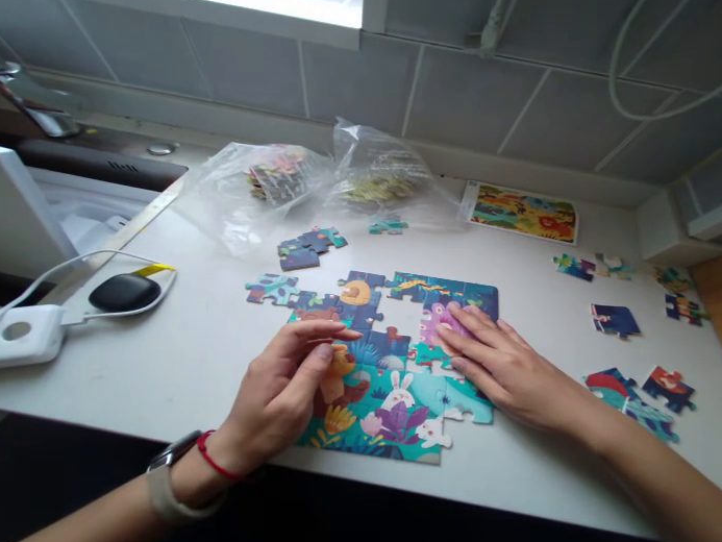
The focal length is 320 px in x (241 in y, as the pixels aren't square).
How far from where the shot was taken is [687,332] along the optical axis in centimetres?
36.9

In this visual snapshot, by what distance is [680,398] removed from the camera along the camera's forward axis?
32.2 cm

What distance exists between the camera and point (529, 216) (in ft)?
1.524

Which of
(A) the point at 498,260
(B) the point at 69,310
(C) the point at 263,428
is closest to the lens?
(C) the point at 263,428

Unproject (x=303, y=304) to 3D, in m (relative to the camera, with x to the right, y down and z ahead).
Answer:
(-0.063, 0.050, 0.375)

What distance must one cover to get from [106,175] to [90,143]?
2.52 inches

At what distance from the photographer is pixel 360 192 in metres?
0.449

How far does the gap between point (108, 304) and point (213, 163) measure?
0.715 feet

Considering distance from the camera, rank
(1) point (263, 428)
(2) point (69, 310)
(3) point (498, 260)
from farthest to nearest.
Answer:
(3) point (498, 260), (2) point (69, 310), (1) point (263, 428)

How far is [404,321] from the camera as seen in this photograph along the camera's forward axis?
1.203 ft

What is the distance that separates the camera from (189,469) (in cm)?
24.3

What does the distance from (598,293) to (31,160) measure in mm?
929

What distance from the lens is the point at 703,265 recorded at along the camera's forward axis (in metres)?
0.411

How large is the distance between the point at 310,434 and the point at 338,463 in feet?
0.123

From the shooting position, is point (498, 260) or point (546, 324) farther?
point (498, 260)

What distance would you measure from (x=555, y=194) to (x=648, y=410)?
1.306 ft

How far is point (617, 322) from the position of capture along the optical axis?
0.370m

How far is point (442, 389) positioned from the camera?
12.68 inches

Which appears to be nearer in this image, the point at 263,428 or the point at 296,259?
the point at 263,428

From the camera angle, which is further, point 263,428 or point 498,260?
point 498,260

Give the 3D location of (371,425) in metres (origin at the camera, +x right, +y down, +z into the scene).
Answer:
(0.011, 0.186, 0.304)

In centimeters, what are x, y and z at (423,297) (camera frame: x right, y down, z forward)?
(7.7, 4.2, 38.4)

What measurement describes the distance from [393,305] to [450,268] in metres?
0.103
